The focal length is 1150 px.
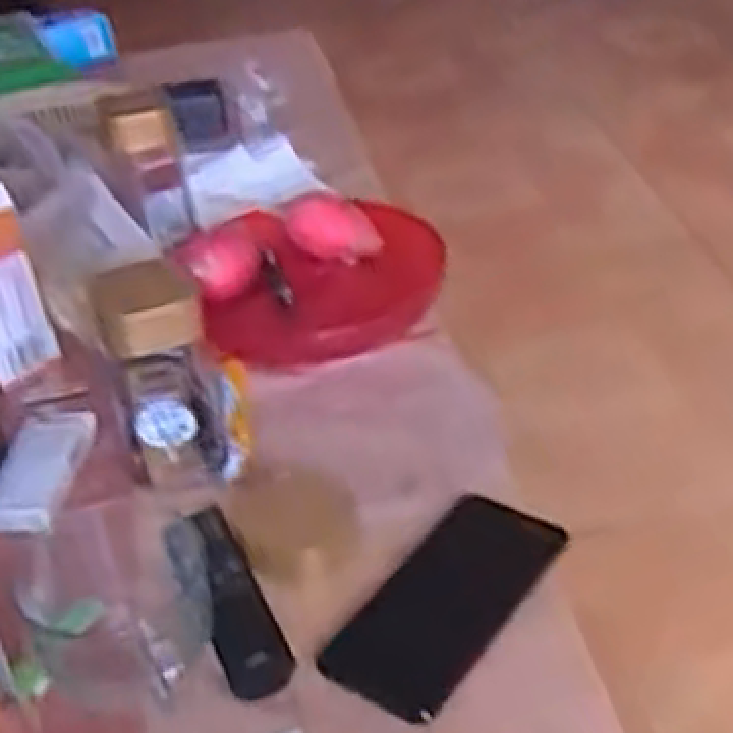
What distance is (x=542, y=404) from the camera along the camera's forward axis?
1.54 metres

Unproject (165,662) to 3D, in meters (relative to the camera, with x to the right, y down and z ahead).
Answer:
(-0.099, 0.146, 0.570)

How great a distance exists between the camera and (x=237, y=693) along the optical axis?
0.62m

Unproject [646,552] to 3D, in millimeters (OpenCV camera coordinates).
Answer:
(307, 204, 1267)

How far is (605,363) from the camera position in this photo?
1583 millimetres

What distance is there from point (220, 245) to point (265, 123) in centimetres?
30.7

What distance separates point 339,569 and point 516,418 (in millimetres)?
879

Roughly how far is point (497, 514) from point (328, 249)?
0.34m

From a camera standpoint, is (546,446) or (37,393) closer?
(37,393)

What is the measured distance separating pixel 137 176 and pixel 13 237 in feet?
0.51

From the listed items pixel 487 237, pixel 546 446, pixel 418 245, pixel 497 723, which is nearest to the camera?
pixel 497 723

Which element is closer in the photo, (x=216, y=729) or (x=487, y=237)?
(x=216, y=729)

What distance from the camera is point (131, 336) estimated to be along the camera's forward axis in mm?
705

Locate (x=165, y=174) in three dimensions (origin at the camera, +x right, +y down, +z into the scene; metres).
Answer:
(-0.174, -0.167, 0.992)

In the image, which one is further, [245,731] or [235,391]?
[235,391]

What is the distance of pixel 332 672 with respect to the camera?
2.061 ft

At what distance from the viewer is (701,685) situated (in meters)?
1.16

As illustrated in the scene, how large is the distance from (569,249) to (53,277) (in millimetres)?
1037

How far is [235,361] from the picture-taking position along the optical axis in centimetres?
86.2

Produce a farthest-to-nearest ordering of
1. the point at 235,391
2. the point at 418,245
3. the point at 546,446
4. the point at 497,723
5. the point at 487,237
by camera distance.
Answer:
the point at 487,237, the point at 546,446, the point at 418,245, the point at 235,391, the point at 497,723

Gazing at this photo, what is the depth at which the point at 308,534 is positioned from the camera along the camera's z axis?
68.9 centimetres

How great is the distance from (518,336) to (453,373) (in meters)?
0.83

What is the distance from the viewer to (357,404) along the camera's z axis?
845 mm
